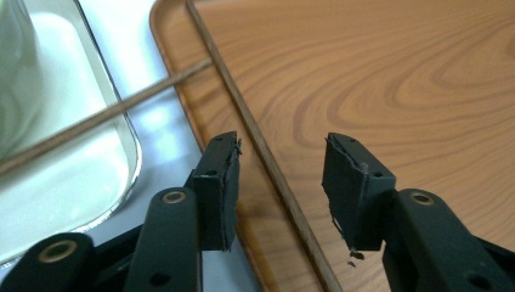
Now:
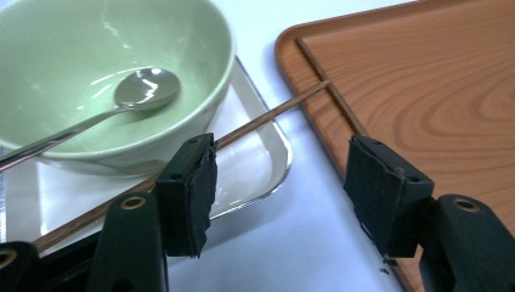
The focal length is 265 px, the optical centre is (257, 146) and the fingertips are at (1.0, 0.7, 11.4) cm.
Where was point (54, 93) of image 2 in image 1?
out of view
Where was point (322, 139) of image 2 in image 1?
[199, 135]
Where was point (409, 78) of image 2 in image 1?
[322, 57]
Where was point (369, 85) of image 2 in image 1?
[272, 66]
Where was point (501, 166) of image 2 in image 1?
[410, 162]
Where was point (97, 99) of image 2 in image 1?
out of view
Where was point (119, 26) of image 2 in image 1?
out of view
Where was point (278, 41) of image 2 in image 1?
[158, 5]
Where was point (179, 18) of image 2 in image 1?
out of view
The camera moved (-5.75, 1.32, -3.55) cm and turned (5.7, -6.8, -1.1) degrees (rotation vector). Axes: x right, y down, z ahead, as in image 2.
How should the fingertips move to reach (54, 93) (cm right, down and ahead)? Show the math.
In image 1: out of view, so can't triangulate
Depth by eye ≈ 15.1 cm
Right of the camera ≈ -11.8 cm
Down from the camera ≈ -3.1 cm
Offset = (right, down, depth) − fingertips = (-11.8, -3.1, 15.1) − (1.0, 0.7, 11.4) = (-12.8, -3.8, 3.7) cm
Between the fingers? no
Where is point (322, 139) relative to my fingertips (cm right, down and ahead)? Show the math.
In image 1: (199, 135)
Lens distortion: small
Without the rotation = (199, 135) rotated by (-5.7, 6.8, 1.1) degrees = (231, 161)
Parallax in x = 231 − 322 = -91 px
Pixels from centre = 231 − 257 = -26 px
Depth = (focal length × move right − pixels from centre × move ahead) / parallax = (265 × (-5.75) − (-26) × (-3.55)) / (-91) = (-1523.75 − 92.3) / (-91) = -1616.05 / (-91) = 17.8 cm
Right of the camera = (x − centre x) × depth / focal length = (322 − 257) × 17.8 / 265 = 4.4 cm
Down from the camera = (y − centre y) × depth / focal length = (139 − 146) × 17.8 / 265 = -0.5 cm
Offset = (right, down, depth) − fingertips = (4.4, -0.5, 17.8) − (1.0, 0.7, 11.4) = (3.4, -1.2, 6.4) cm
Between the fingers? no
